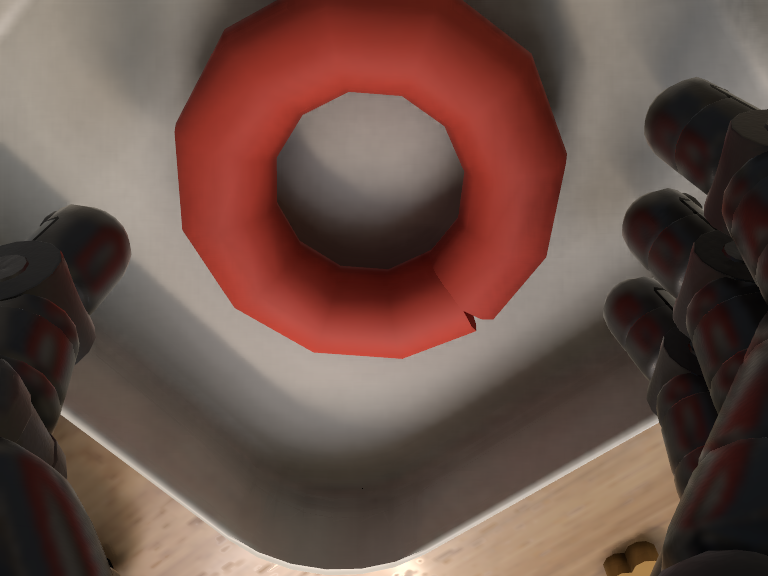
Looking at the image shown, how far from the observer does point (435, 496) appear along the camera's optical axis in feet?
0.624

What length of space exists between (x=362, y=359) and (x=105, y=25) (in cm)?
10.9

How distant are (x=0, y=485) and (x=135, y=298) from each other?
0.357 feet

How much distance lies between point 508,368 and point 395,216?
2.33 inches

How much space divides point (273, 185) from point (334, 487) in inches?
4.30

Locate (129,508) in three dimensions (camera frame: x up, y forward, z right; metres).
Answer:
(-0.103, 0.291, -0.119)

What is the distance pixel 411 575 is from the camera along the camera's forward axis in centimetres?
30.8

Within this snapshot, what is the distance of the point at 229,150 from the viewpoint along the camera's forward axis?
0.135 metres

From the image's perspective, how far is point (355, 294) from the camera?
155mm

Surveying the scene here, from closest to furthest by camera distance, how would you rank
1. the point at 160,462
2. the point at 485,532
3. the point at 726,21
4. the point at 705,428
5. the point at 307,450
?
the point at 705,428
the point at 726,21
the point at 160,462
the point at 307,450
the point at 485,532

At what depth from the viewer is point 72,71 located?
0.150m

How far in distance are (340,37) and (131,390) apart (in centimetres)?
11.6

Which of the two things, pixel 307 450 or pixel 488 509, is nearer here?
pixel 488 509

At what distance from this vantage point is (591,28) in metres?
0.144

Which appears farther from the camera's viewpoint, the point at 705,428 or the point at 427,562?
the point at 427,562

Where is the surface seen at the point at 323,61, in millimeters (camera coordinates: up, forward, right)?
(46, 126, -12)

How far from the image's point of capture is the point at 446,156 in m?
0.158

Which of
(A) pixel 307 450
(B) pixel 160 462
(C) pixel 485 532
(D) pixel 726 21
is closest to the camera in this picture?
(D) pixel 726 21

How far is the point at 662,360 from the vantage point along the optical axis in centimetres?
12.5

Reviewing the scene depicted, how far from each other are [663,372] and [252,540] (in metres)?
0.123

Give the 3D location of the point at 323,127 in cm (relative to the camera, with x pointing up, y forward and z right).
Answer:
(4.0, 15.5, -1.5)

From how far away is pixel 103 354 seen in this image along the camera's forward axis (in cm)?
17.9

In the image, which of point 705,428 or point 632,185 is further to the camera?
point 632,185
